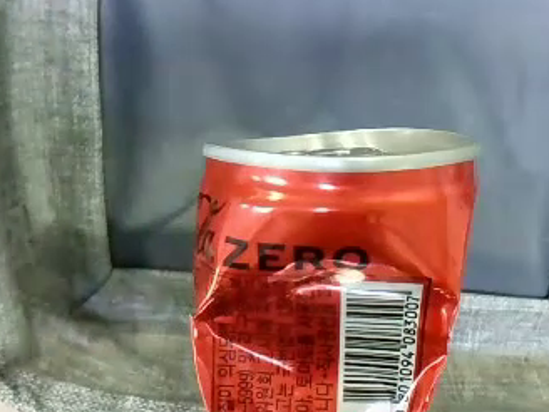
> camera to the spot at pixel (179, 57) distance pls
~228 millimetres
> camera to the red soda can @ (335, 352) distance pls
~95 millimetres
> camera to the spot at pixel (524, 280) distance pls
~260 millimetres
